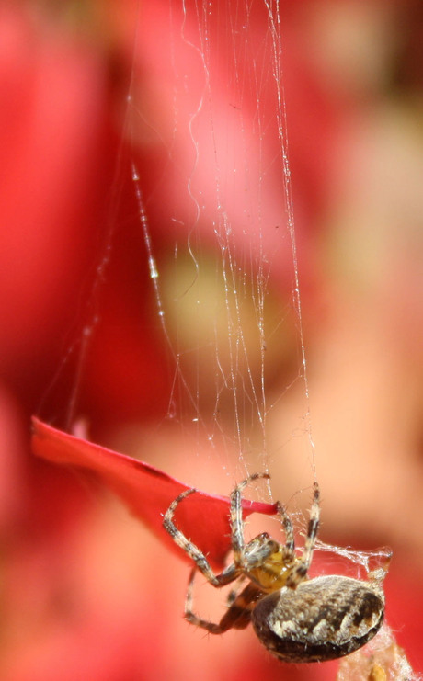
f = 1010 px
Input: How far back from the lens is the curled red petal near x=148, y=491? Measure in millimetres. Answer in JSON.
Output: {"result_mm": 66}
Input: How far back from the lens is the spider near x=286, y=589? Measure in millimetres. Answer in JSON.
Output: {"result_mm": 73}
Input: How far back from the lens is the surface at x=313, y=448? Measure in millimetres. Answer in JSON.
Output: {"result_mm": 97}
